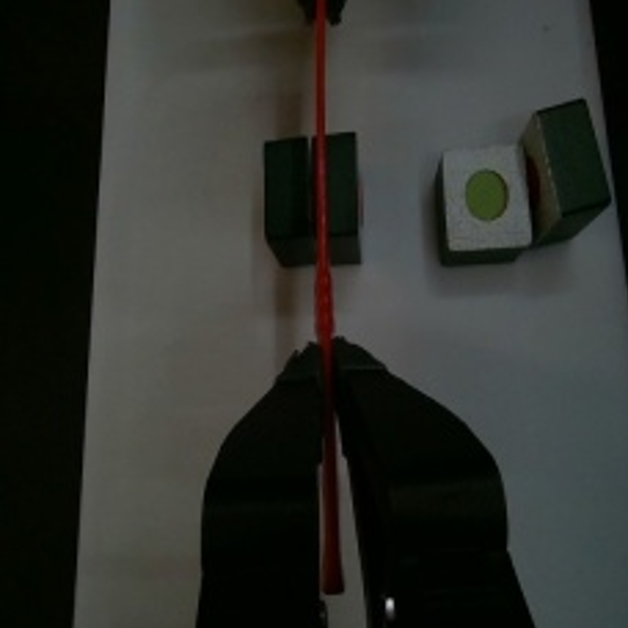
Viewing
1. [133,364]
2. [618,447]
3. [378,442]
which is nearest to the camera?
[378,442]

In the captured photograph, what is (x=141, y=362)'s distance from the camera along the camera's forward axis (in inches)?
8.17

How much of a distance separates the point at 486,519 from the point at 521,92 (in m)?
0.183

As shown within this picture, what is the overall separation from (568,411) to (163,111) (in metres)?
0.221

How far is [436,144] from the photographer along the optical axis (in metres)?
0.204

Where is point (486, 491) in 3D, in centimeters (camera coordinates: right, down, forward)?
(2.9, 2.2, 7.2)

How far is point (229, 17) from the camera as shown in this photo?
0.740 ft

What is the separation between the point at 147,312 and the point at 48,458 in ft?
0.233

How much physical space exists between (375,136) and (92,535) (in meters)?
0.195

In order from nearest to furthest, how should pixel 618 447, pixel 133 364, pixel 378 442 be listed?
1. pixel 378 442
2. pixel 618 447
3. pixel 133 364

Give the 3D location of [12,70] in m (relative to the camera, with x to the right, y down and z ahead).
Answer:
(-0.169, -0.102, 0.237)

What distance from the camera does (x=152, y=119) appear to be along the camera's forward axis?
223 millimetres

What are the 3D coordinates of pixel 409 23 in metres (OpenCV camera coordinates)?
(0.048, -0.109, 0.214)

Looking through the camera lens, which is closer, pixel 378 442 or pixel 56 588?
pixel 378 442

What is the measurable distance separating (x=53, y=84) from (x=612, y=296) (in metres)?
0.292

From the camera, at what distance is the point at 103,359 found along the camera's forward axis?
8.25 inches

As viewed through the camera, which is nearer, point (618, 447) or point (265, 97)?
point (618, 447)

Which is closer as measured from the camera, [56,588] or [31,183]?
[56,588]

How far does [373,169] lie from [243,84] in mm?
76

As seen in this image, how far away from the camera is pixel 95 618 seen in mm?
195

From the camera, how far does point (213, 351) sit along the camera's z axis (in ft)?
0.670

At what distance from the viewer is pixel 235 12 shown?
22.6cm

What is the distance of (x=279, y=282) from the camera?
0.205 metres
